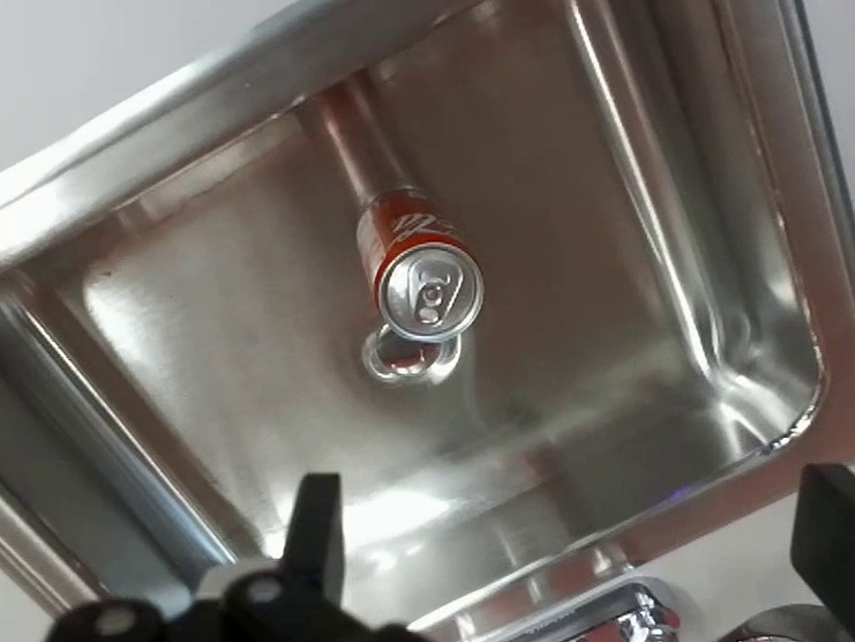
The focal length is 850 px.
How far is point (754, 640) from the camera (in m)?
0.494
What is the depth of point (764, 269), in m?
0.474
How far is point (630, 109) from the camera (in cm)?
47.4
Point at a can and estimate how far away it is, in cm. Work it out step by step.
Location: (420, 263)
Opposite edges: (372, 288), (462, 242)
Size in the image = sqrt((462 - 372)^2 + (288 - 242)^2) = 101 px
Actual size: about 5.0 cm
Depth = focal length * actual size / size in the image = 850 * 5.0 / 101 = 42.1 cm
